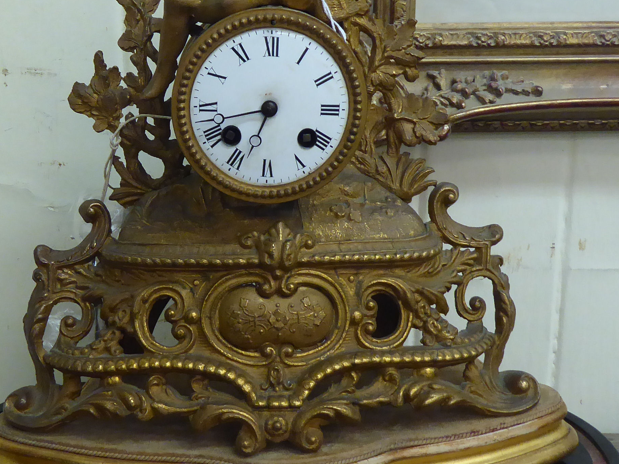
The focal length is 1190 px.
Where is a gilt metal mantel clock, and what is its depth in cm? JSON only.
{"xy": [266, 254], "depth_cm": 59.6}
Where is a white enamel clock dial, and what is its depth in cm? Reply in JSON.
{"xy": [270, 110], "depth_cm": 58.3}
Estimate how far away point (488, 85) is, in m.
0.732
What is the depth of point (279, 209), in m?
0.613
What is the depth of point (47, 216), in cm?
77.0
